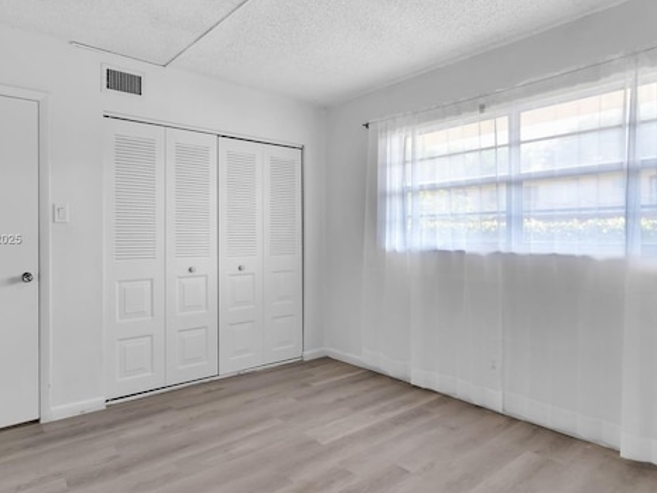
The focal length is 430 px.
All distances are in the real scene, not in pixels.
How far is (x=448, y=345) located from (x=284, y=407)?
1372mm

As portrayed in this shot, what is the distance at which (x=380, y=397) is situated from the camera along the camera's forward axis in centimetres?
349

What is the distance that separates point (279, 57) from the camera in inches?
130

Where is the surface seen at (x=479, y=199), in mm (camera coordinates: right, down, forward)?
(1105, -346, 3312)

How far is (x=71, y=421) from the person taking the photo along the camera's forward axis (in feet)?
9.43

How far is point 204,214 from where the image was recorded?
3731 millimetres

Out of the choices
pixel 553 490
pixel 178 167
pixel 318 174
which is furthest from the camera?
pixel 318 174

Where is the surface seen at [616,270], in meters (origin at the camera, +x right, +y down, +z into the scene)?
(1.69, 0.14, 2.72)

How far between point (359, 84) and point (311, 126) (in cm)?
75

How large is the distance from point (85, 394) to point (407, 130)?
327cm

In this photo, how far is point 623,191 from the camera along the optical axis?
8.77 ft

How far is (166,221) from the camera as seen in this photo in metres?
3.49

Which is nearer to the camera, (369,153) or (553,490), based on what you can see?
(553,490)

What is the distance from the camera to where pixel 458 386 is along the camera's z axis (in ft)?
11.4

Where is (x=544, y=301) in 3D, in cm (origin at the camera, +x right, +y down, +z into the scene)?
(142, 36, 302)

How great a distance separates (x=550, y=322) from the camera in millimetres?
2995

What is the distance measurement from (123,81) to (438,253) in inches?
111

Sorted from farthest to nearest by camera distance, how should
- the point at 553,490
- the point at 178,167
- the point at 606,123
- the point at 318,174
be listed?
the point at 318,174 > the point at 178,167 > the point at 606,123 > the point at 553,490

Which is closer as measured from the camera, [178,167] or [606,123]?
[606,123]

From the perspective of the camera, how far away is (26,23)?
8.71 feet

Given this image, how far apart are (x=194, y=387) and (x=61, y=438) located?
1.13 meters

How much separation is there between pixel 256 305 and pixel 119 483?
2112mm
